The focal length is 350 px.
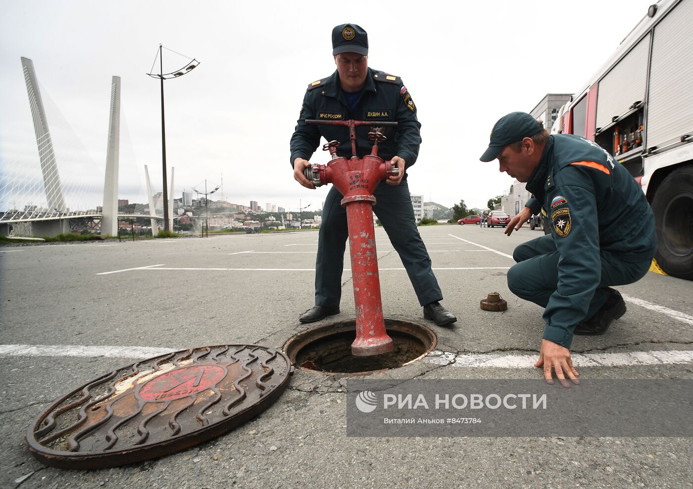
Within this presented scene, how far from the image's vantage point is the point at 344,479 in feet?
3.36

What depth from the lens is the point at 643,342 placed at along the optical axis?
1978mm

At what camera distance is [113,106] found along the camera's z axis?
24.8m

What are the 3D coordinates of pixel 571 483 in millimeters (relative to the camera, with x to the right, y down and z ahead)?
(621, 659, 971)

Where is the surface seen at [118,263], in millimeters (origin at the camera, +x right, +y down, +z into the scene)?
(-4242, 345, 6547)

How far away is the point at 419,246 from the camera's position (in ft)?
8.56

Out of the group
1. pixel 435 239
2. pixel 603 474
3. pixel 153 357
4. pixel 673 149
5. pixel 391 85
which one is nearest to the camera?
pixel 603 474

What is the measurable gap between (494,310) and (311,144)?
195cm

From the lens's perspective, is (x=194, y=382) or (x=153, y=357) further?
(x=153, y=357)

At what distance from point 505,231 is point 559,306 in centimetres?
125

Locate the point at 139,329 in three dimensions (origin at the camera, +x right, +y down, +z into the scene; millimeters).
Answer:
(-1503, 616, 2553)

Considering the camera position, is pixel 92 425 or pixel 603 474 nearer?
pixel 603 474

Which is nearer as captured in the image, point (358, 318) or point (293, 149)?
point (358, 318)

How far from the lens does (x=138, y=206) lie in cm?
3681

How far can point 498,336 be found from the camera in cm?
216

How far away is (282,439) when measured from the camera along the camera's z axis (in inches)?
48.2

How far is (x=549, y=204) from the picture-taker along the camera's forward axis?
1819 millimetres

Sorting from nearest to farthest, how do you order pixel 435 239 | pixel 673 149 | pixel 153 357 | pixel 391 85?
pixel 153 357, pixel 391 85, pixel 673 149, pixel 435 239

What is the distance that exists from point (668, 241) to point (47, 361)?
5831 mm

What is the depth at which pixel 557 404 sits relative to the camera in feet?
4.47

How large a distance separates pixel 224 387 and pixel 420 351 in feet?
4.17

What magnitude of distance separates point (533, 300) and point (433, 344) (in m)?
0.83

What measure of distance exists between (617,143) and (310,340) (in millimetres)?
5735
